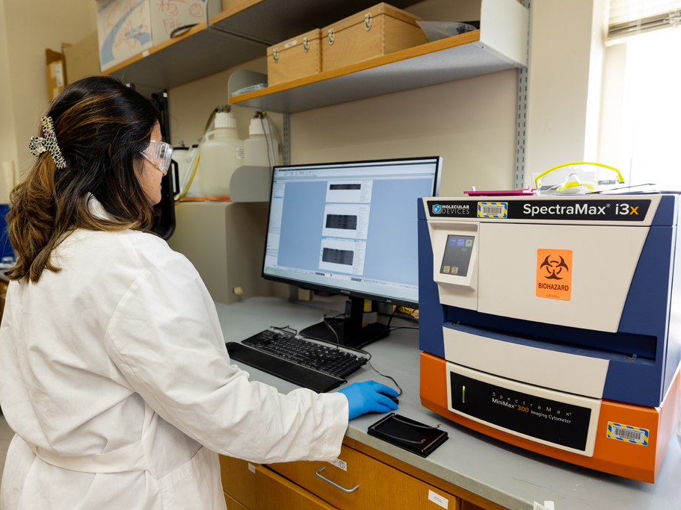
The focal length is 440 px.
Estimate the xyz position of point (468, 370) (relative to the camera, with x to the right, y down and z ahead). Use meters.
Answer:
(0.21, 0.19, 0.71)

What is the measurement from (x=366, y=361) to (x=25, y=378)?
0.67 m

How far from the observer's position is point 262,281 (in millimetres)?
1781

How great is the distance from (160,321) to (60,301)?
18 centimetres

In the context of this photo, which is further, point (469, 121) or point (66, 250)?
point (469, 121)

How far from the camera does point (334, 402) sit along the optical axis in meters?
0.81

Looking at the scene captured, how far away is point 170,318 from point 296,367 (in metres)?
0.43

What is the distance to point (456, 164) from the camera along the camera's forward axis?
134 cm

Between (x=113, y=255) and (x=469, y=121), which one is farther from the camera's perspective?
(x=469, y=121)

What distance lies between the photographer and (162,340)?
2.14 feet

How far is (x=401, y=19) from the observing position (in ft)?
3.67

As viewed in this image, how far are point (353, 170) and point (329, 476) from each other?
0.78 metres

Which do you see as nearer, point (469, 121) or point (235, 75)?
point (469, 121)

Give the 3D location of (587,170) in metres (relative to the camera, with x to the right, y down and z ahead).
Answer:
(0.61, -0.21, 1.10)

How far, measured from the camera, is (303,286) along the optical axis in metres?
1.38

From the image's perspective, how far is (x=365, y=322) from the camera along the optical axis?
1.39 meters

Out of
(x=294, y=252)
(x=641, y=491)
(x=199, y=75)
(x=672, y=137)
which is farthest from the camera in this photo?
(x=199, y=75)

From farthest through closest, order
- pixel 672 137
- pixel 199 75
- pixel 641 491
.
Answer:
pixel 199 75 → pixel 672 137 → pixel 641 491

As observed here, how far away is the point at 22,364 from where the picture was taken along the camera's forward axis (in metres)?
0.76

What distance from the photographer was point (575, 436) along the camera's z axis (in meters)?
0.62

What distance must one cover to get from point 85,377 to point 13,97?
10.9 ft

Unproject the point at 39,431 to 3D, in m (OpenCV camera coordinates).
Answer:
(-0.53, 0.31, 0.76)

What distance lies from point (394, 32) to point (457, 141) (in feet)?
1.25
